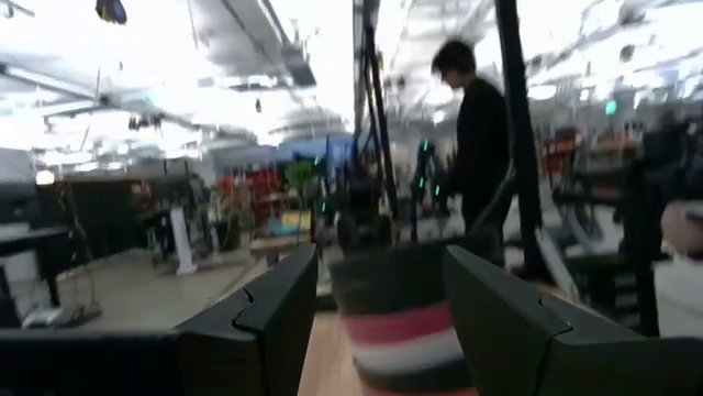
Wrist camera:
- how far away is the standing person located at (477, 143) from the camera in this shot
(in metres) Leave out the unit.
= 1.84
- closer one? point (466, 18) / point (56, 288)
= point (56, 288)
- Does point (515, 347) lie farther from the camera than point (71, 246)? (yes/no)
= no
- What is the distance between the camera and point (189, 18)? (in metres) Leave out the unit.
= 3.95
- how far away is point (196, 351) from the camera in this shot
(in metres) Leave out the unit.
= 0.04
- Guess how far point (413, 271) is from the lens. (in metres) Leave out the unit.
= 0.24
